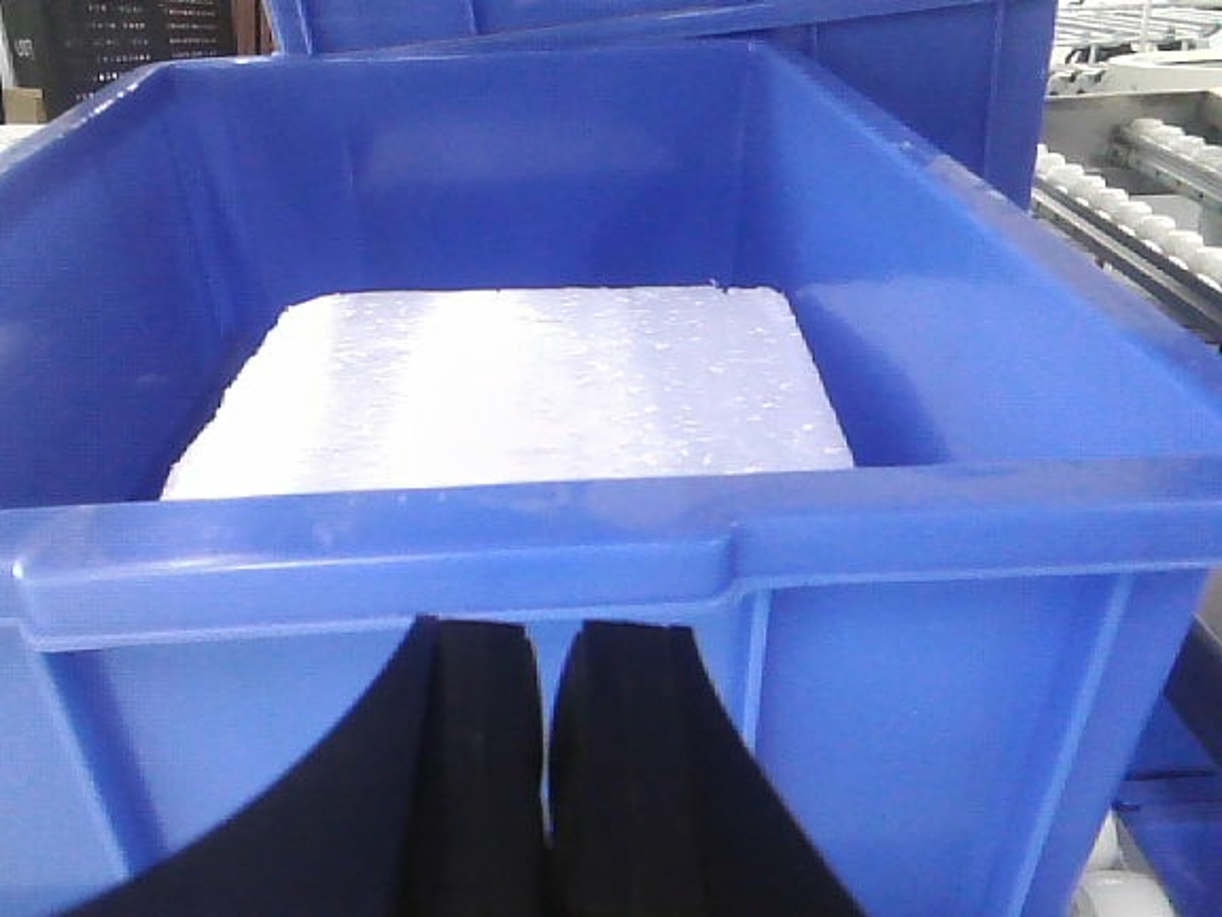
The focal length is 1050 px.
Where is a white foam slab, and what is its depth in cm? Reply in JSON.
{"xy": [469, 387], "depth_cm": 42.8}
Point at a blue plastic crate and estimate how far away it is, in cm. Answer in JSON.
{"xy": [940, 627], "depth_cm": 20.9}
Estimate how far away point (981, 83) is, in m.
0.607
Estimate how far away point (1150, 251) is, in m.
0.798
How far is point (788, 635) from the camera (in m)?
0.206
